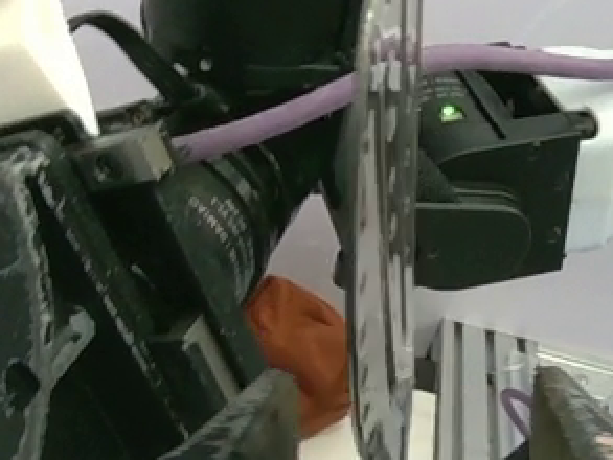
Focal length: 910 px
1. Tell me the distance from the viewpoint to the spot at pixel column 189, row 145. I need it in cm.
23.4 cm
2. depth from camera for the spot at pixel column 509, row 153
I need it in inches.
10.8 in
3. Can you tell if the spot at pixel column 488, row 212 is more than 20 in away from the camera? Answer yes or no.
no
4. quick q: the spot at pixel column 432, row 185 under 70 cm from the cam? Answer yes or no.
yes
